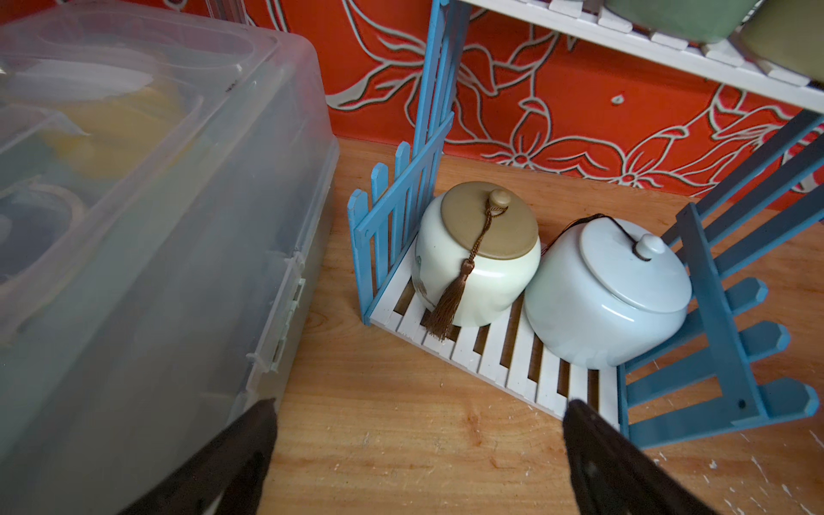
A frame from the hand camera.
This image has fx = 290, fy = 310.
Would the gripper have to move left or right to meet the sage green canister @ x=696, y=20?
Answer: Right.
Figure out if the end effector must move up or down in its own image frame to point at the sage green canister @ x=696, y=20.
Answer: Up.
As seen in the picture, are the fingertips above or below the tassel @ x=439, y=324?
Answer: Below.
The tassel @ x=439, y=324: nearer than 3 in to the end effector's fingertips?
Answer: Nope.
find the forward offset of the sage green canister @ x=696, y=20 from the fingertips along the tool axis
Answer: 5.3 in.
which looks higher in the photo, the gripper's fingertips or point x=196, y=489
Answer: The gripper's fingertips.
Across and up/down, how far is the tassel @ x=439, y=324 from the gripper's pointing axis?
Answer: Right by 0.9 in, down by 4.3 in.
